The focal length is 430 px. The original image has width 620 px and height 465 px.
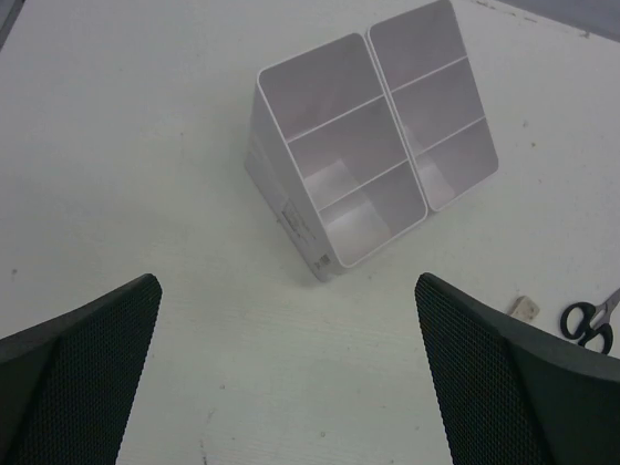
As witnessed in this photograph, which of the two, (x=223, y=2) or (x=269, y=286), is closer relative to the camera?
(x=269, y=286)

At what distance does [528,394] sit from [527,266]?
418 millimetres

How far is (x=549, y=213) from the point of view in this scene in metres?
0.485

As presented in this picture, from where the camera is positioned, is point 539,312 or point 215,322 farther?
point 539,312

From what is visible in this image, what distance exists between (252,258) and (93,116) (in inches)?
7.80

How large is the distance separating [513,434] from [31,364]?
0.312 ft

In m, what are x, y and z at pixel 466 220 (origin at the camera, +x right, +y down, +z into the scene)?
(0.165, -0.012, 0.456)

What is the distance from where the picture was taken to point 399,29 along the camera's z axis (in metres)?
0.351

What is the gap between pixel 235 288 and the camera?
380mm

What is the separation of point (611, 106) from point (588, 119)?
4.9 centimetres

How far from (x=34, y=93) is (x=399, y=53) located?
1.088 ft

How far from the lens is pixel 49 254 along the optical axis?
0.352 meters

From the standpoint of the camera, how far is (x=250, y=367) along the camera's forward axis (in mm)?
363

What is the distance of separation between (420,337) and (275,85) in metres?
0.259

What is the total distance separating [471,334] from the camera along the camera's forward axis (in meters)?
0.109

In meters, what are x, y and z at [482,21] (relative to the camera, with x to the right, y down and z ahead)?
(0.221, -0.271, 0.552)

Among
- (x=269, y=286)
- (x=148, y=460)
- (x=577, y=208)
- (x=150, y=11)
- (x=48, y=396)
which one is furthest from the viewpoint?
(x=577, y=208)

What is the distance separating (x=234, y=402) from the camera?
352 millimetres

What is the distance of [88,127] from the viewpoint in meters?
0.391

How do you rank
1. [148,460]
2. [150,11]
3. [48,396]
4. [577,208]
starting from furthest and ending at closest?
1. [577,208]
2. [150,11]
3. [148,460]
4. [48,396]

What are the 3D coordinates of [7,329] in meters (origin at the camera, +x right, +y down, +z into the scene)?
(-0.236, 0.075, 0.330)

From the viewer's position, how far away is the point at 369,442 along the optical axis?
36.8 centimetres

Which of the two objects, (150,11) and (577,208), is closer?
(150,11)
